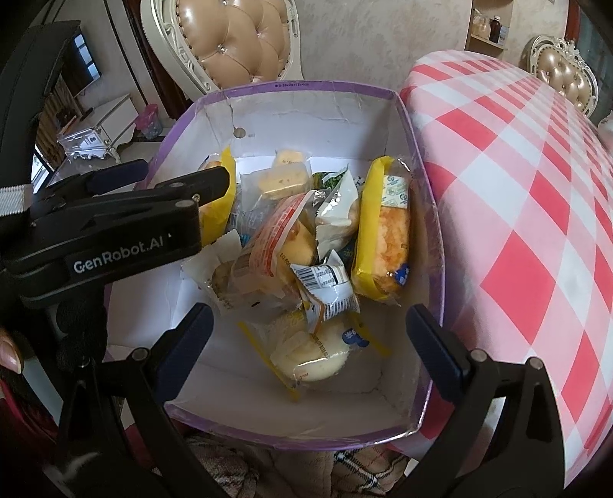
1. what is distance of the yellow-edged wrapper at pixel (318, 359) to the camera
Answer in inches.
Approximately 6.5 inches.
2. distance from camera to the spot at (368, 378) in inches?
Looks like 7.3 inches.
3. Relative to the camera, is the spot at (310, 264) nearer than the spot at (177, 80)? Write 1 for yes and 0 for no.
1
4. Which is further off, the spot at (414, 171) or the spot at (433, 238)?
The spot at (414, 171), by depth.
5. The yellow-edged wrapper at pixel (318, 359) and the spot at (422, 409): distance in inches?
My estimate is 3.7 inches.
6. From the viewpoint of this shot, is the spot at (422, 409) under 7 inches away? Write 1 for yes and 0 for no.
1
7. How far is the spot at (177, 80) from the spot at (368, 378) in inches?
About 20.8 inches.
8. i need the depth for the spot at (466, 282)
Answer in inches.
The camera is 4.1 inches from the spot at (466, 282).
